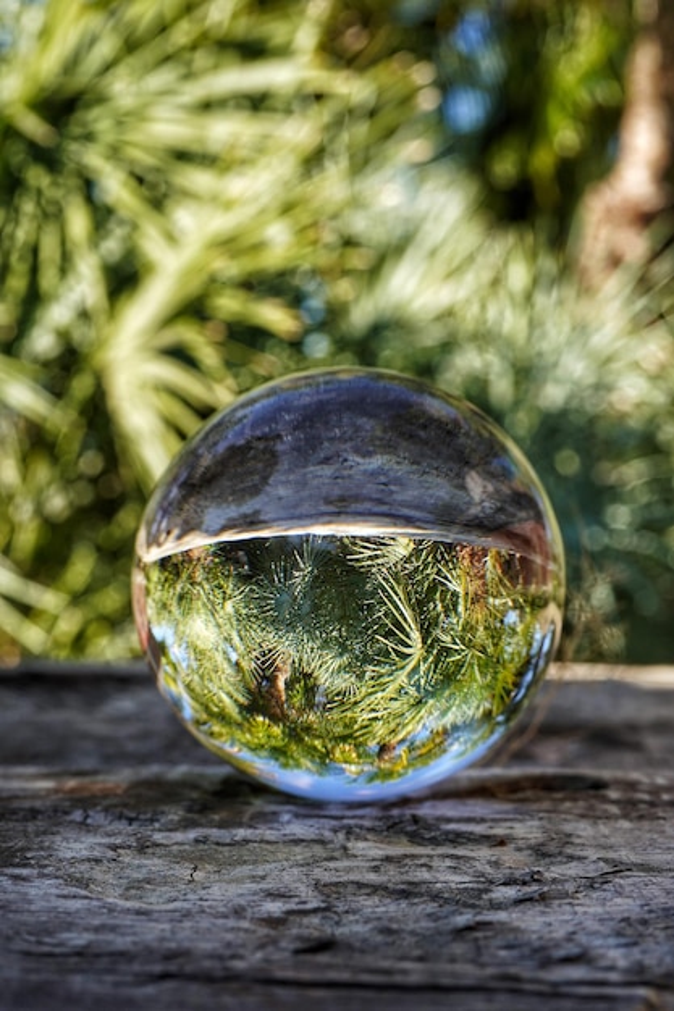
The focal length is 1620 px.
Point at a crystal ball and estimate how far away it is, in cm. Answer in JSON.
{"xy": [348, 585], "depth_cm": 29.0}
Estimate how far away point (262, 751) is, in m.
0.31
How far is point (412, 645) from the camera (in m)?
0.29
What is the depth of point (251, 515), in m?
0.30
